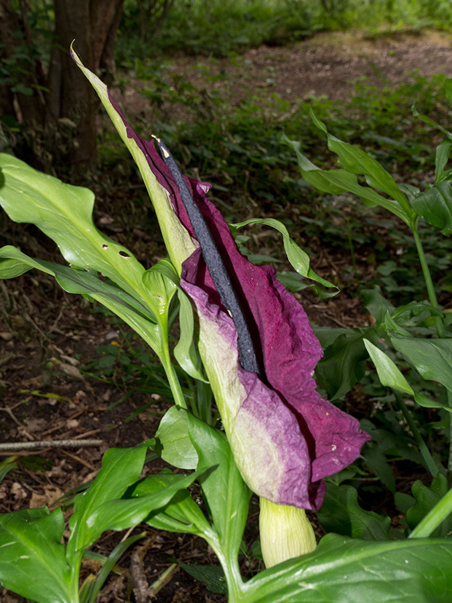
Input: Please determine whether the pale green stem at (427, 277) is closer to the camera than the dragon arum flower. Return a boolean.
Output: False
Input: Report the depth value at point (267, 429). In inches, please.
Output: ~17.8 inches.
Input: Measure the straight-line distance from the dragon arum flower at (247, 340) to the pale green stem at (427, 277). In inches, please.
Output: ~17.4 inches.
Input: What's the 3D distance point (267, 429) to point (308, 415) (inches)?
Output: ~1.6 inches.
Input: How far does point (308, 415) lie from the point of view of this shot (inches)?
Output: ~18.9 inches.
